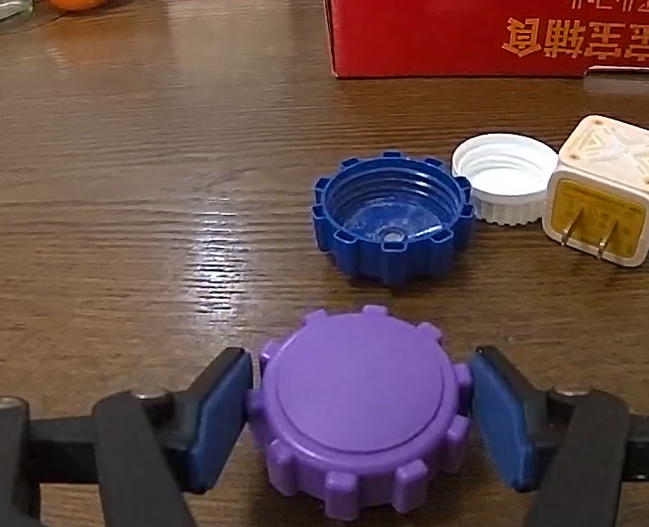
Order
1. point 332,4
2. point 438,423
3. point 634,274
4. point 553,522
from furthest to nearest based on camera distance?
1. point 332,4
2. point 634,274
3. point 438,423
4. point 553,522

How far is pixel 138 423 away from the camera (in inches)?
3.83

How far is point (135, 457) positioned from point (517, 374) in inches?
2.99

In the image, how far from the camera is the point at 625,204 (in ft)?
0.643

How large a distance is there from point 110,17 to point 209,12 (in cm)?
7.8

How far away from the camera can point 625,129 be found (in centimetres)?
21.6

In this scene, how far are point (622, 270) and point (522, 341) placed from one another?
50 mm

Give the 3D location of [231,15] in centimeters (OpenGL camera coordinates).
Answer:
(-6.3, 16.1, -41.4)

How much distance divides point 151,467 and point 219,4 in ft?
1.330

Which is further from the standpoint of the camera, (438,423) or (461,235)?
(461,235)

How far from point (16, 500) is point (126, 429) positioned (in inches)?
0.90

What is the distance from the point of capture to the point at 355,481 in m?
0.130

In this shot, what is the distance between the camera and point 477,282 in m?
0.213

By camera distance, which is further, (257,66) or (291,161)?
(257,66)

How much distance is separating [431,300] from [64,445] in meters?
0.133

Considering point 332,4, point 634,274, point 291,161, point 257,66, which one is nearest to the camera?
point 634,274

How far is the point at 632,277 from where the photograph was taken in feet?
0.681

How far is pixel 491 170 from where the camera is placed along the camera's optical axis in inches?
9.19

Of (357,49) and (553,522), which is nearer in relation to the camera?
(553,522)

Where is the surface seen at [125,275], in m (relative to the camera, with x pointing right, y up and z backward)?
(-0.070, -0.005, -0.227)

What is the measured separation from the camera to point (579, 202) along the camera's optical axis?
20.7 centimetres

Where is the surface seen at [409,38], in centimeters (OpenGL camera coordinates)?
(4.1, 10.8, -30.8)

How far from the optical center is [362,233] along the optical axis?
0.745ft
